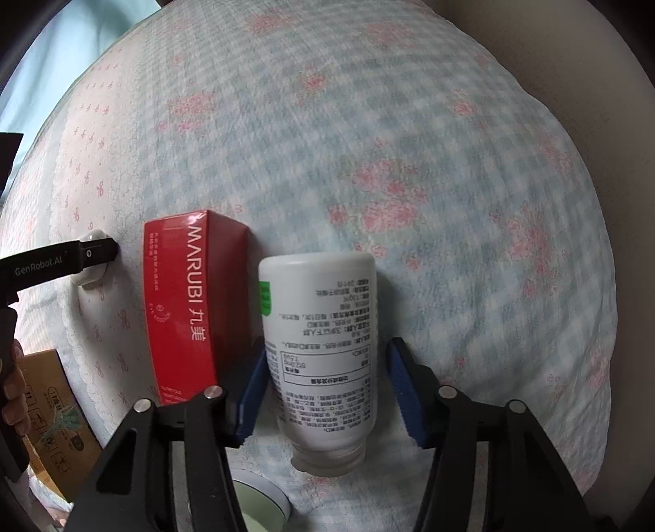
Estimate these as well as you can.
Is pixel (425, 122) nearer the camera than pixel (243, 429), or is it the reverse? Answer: pixel (243, 429)
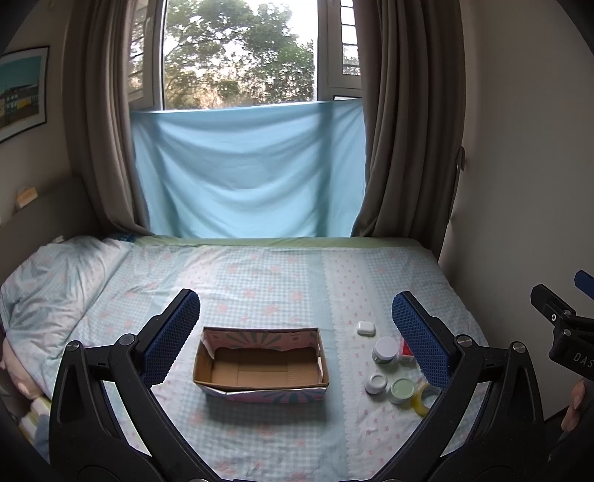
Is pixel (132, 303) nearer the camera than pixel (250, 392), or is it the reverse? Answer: pixel (250, 392)
